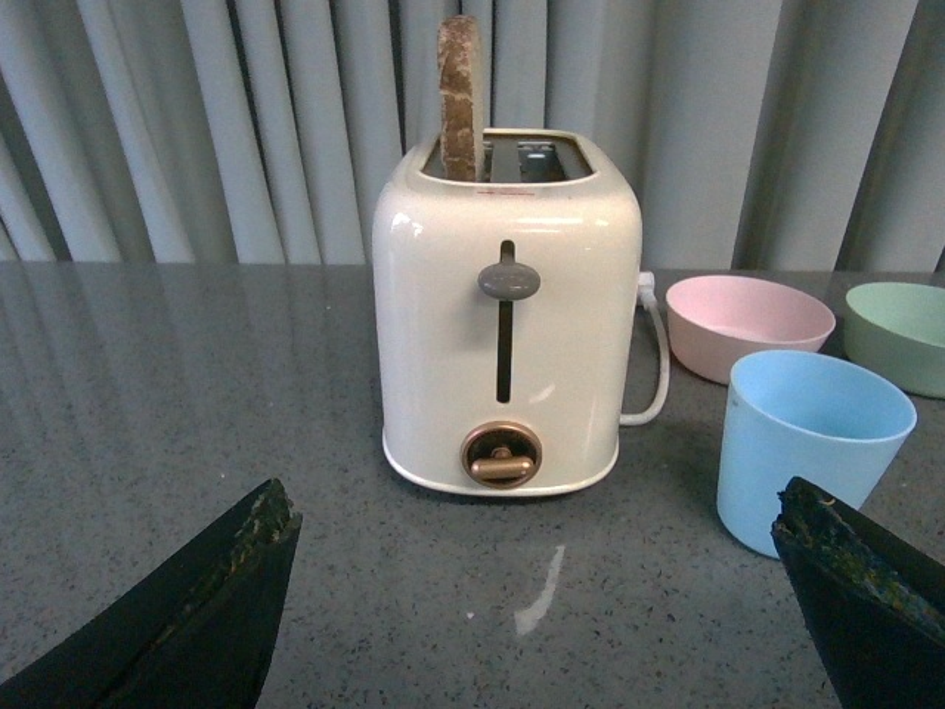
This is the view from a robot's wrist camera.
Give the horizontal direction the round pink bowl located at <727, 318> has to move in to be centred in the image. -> left
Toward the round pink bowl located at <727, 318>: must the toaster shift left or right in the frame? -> right
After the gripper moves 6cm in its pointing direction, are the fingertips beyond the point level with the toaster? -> no
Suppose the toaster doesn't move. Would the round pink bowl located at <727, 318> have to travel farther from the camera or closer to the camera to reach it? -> closer
